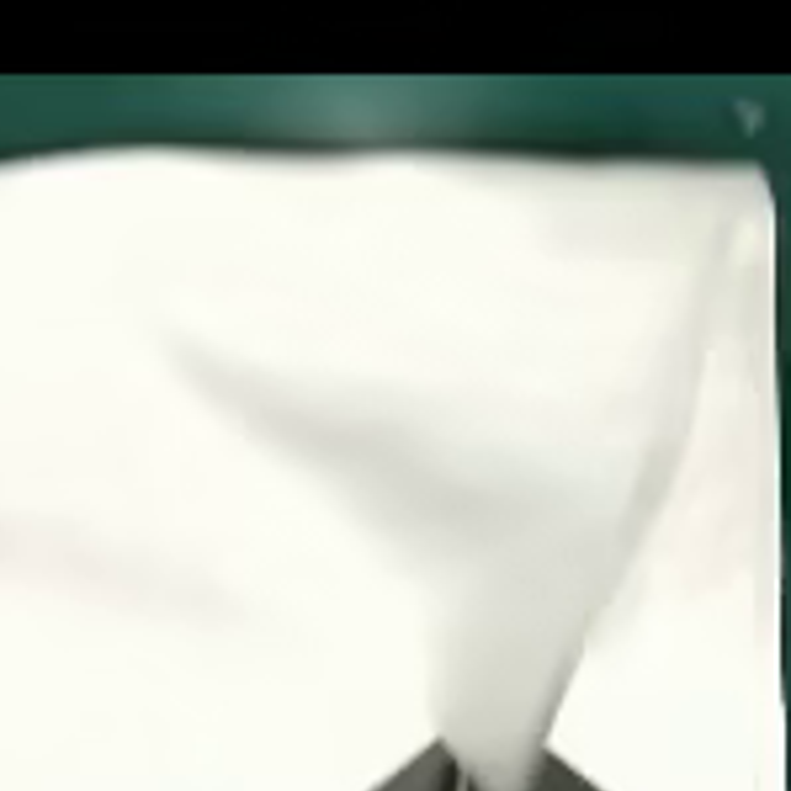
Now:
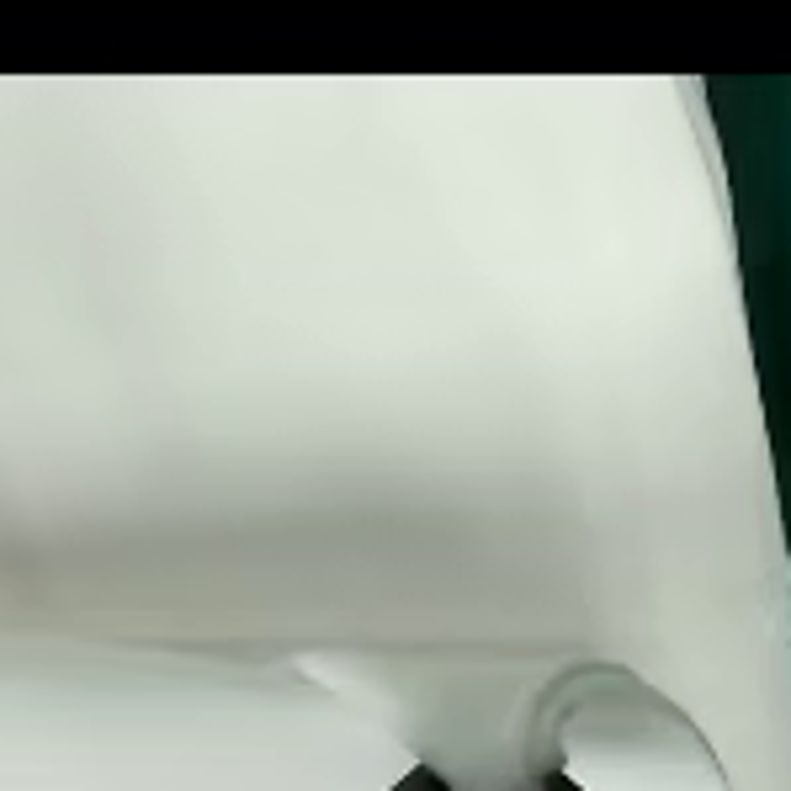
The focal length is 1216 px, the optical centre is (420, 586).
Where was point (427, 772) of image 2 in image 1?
on the gripper
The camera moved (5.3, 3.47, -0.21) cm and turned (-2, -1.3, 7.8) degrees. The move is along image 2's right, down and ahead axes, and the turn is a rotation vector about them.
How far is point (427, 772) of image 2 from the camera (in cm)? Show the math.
Same point in image 1: it moves with the camera, so can't triangulate
Depth by eye ≈ 14.9 cm
